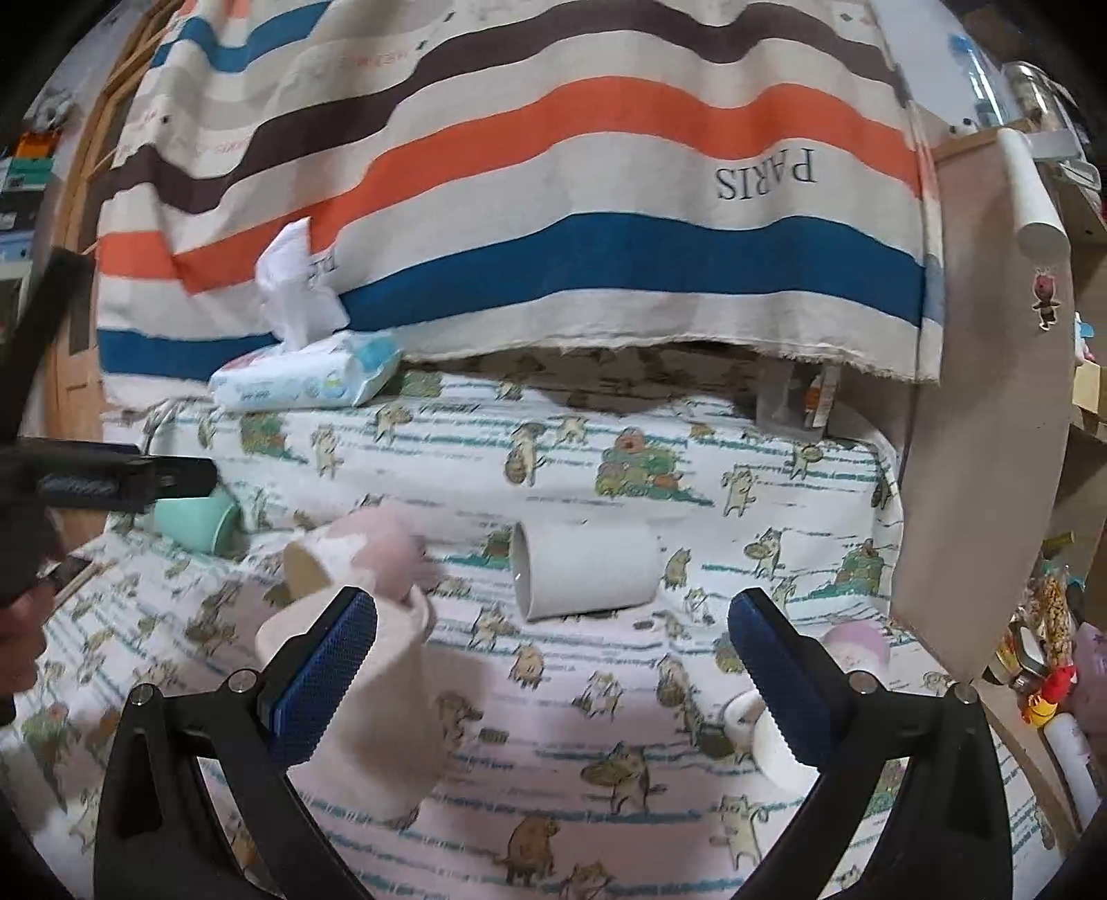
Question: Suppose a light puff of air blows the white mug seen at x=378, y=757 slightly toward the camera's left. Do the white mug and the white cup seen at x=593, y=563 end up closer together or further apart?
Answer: Further apart.

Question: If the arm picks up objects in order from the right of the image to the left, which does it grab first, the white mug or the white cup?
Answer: The white cup.

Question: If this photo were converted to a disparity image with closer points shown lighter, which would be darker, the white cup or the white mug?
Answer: The white cup.

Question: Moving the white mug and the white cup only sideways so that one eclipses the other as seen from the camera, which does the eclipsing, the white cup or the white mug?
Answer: The white mug.

